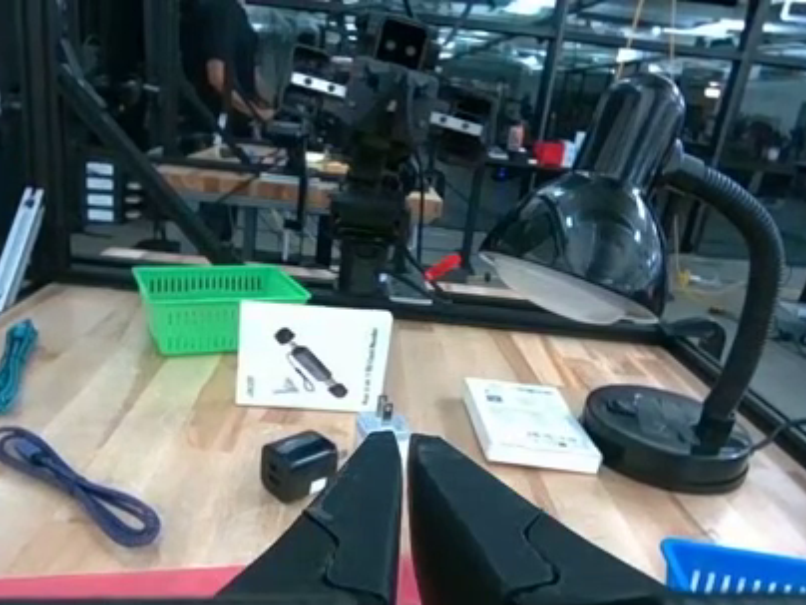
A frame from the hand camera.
end effector approach offset of the matt white card at pixel (310, 358): 37.8 centimetres.
finger-to-gloss-black lamp at pixel (611, 224) gap: 35.3 centimetres.
end effector lateral offset to the matt white card at pixel (310, 358): 4.4 centimetres left.
